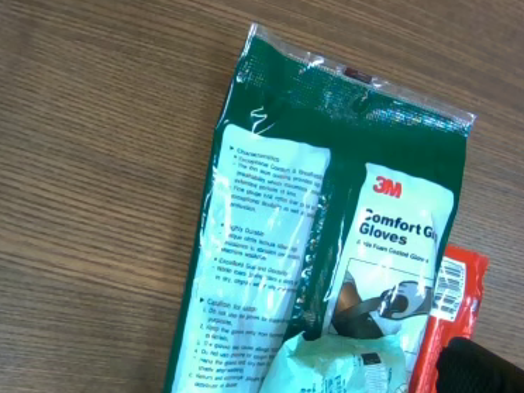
The three-part move needed to put the fingertips on the package at pixel (338, 148) is 6.4 cm right, 0.2 cm up and 13.2 cm forward.
Depth-wise, along the approach, the barcode label at pixel (451, 272) lies in front of the fingers by 12.8 cm.
Compared with the fingertips, the barcode label at pixel (451, 272) sits off to the side by 13.1 cm right.
